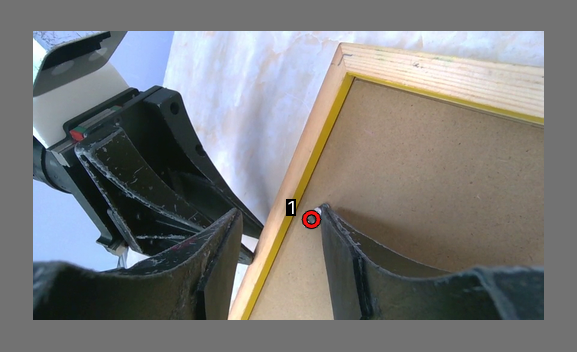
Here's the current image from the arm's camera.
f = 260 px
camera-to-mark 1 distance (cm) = 16.2
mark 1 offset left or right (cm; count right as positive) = 1.8
